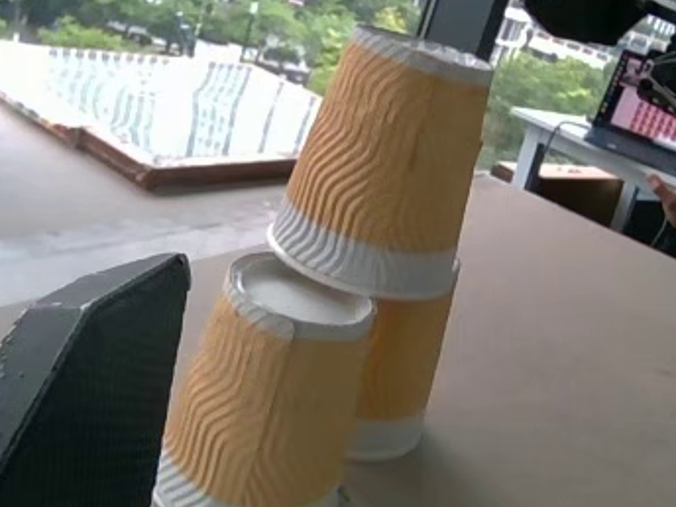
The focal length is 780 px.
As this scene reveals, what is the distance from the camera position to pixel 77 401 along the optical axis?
71mm

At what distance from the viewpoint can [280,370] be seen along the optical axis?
0.242 meters

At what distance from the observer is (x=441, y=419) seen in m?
0.373

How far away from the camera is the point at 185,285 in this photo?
0.105 meters

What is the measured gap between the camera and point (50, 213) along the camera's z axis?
1.538 ft

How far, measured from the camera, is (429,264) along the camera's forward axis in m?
0.285

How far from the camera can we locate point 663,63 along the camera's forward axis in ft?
1.235

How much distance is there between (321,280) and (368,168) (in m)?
0.043

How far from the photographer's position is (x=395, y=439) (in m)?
0.330

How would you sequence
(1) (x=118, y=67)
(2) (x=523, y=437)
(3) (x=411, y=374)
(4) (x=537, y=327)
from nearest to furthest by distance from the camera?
(3) (x=411, y=374)
(2) (x=523, y=437)
(4) (x=537, y=327)
(1) (x=118, y=67)

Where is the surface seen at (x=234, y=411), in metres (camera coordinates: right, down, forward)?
(-0.032, 0.050, 0.247)

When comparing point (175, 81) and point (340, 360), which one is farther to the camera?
point (175, 81)

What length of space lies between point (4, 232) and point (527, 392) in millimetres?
298

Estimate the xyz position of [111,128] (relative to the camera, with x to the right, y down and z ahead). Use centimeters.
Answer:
(-17.2, -9.6, 60.2)

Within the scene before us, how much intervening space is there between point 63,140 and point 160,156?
0.076m

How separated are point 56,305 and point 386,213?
0.638 feet

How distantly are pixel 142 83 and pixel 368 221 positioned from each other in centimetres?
54.6

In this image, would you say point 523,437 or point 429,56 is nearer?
point 429,56

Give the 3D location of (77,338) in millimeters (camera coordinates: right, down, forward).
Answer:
(-24, 8, 73)

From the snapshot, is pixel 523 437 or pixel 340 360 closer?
pixel 340 360

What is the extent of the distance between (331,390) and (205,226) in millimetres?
282

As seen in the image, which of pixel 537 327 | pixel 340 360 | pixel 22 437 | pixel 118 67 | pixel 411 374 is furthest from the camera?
pixel 118 67

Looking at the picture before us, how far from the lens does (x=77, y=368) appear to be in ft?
0.237
